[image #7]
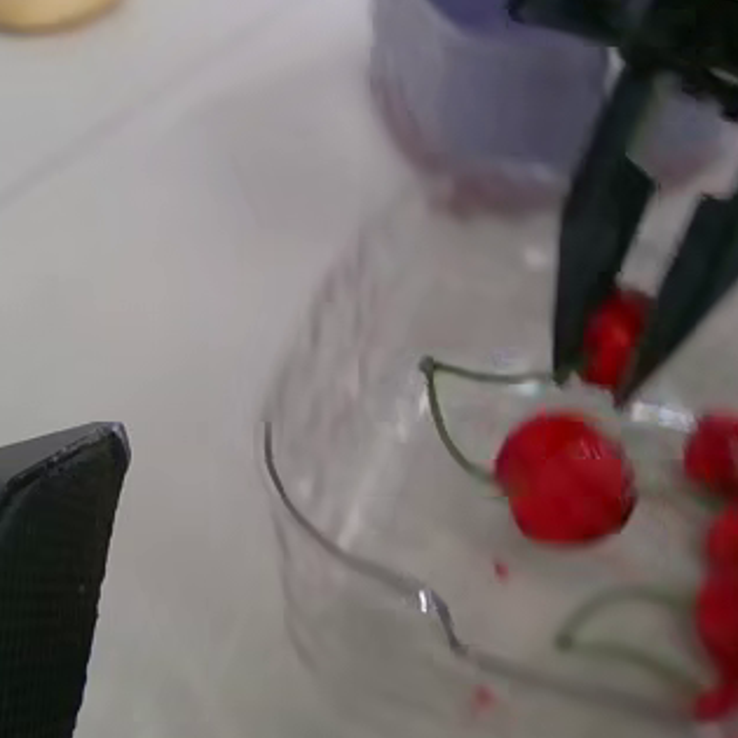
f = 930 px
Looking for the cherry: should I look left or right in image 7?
right

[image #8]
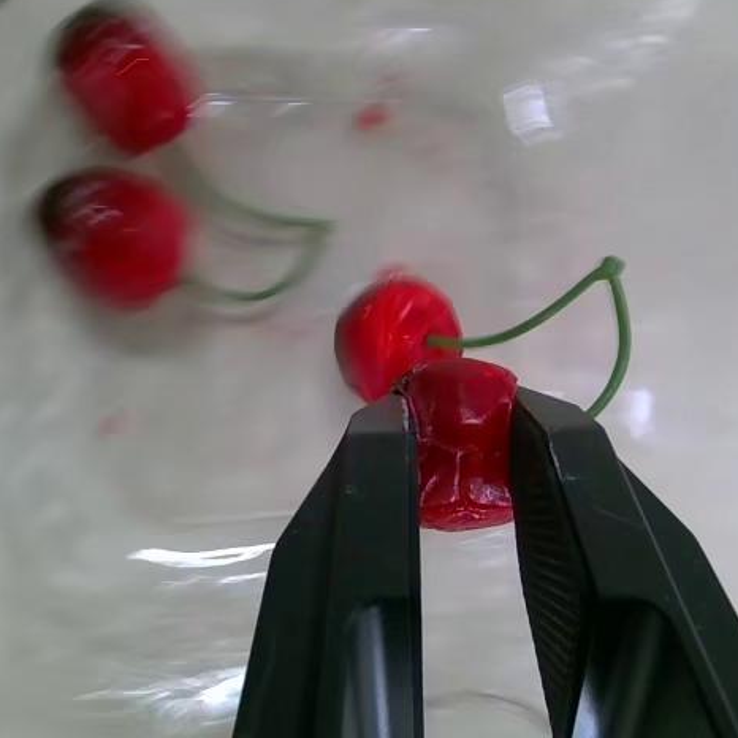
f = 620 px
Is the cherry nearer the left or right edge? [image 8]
left

